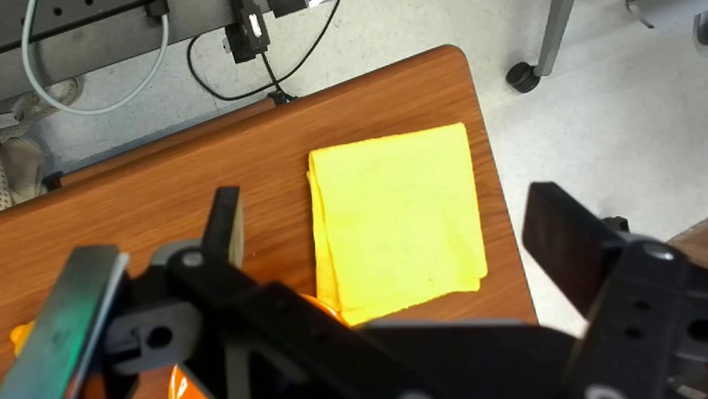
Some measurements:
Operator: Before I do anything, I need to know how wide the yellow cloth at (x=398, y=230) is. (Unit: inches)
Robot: 5.9 in
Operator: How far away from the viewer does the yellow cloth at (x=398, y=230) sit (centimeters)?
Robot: 46.5 cm
